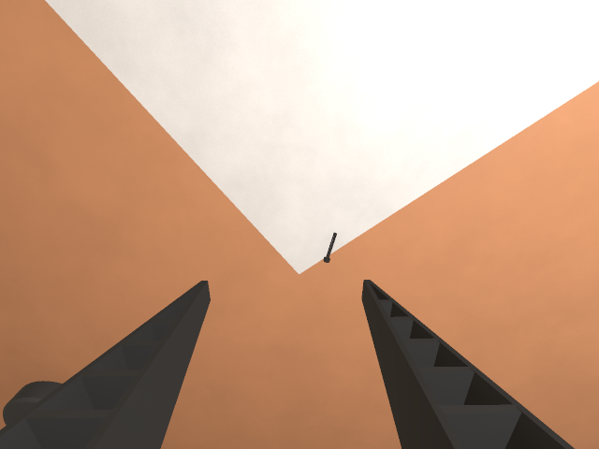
- Compute the lateral displacement of the bolt from the center of the fingertips.
(A) 0.031 m to the left
(B) 0.031 m to the right
- B
- Check whether the point at (198, 441) lies right of the TCP.
(A) No
(B) Yes
- A
- The point at (556, 227) sits on which side of the fingers, left or right?
(A) left
(B) right
- B
- What's the spacing between the jaw tips and the point at (313, 81)?
(A) 0.558 m
(B) 0.070 m
(C) 0.279 m
(D) 0.139 m
- D
- How far in front of the end effector tip, along its axis, is the bolt?
(A) 0.101 m
(B) 0.142 m
(C) 0.072 m
- A
- If the hand keeps moving straight where it points, how far until the fingertips are level with the point at (198, 441)?
(A) 0.520 m
(B) 0.250 m
(C) 0.058 m
(D) 0.120 m
- D
- How far in the gripper's pointing direction does the point at (556, 227) lie beyond the fingertips?
(A) 0.101 m
(B) 0.458 m
(C) 0.215 m
(D) 0.047 m
- A
